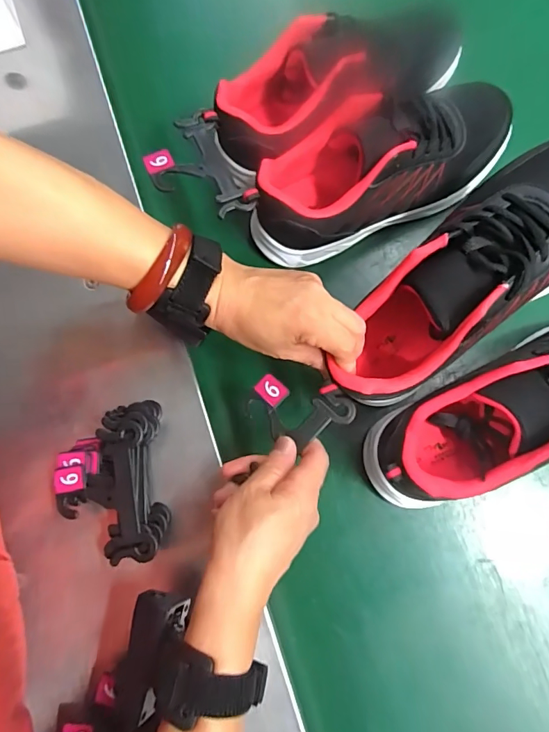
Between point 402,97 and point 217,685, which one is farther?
point 402,97

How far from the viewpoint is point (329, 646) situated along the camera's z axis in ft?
1.173

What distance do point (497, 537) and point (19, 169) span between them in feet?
1.435

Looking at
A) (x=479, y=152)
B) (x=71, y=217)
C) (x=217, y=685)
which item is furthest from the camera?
(x=479, y=152)

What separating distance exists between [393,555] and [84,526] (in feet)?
0.873

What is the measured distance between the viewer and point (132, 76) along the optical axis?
58.4cm

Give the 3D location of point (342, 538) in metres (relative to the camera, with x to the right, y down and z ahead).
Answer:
(0.058, 0.147, 0.372)

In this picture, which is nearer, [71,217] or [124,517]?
[71,217]

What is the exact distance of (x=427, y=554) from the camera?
370mm

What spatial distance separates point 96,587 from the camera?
1.211 feet

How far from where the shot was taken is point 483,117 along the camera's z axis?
0.402 meters

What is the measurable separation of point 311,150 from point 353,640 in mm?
420

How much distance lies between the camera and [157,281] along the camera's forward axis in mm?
298

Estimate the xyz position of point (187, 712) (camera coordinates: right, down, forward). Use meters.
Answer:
(-0.046, 0.184, 0.231)

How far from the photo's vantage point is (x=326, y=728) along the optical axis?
1.143 ft

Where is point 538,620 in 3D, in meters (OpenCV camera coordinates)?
(0.215, 0.207, 0.354)

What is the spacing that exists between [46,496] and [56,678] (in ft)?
0.454

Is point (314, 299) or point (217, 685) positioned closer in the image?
point (217, 685)

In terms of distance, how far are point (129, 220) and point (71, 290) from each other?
0.220 meters

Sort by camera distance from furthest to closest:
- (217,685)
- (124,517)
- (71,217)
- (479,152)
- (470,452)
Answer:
(479,152) > (470,452) > (124,517) > (71,217) > (217,685)

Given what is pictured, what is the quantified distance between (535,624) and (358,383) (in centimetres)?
24.9

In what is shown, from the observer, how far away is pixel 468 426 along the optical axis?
34.8cm

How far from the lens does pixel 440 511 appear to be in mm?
374
